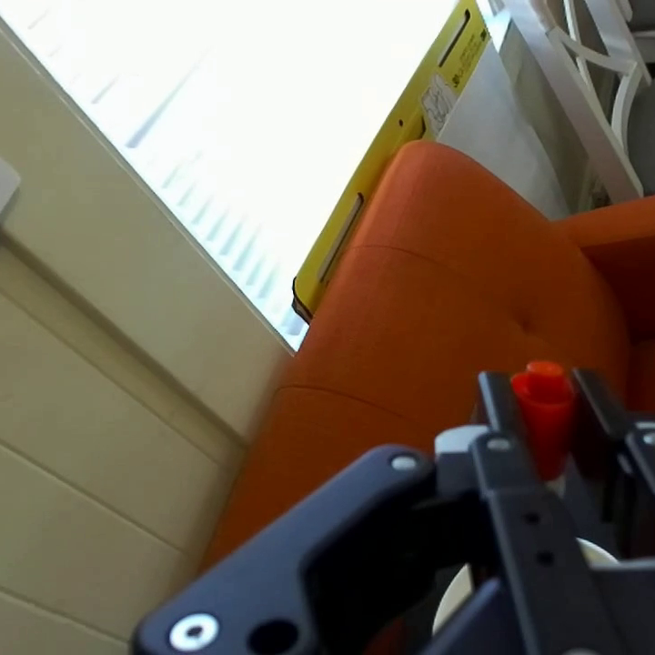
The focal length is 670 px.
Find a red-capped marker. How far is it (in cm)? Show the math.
Location: (543, 389)
Edge pixels: (534, 361), (564, 463)
Size in pixels = √((564 − 534)² + (463 − 361)²) = 106 px
Physical size ≈ 2.6 cm
Distance from the camera = focal length × physical size / size in pixels = 670 × 2.6 / 106 = 16.4 cm
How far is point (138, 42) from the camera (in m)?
0.562
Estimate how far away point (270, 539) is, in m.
0.100
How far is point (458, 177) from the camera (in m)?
0.782
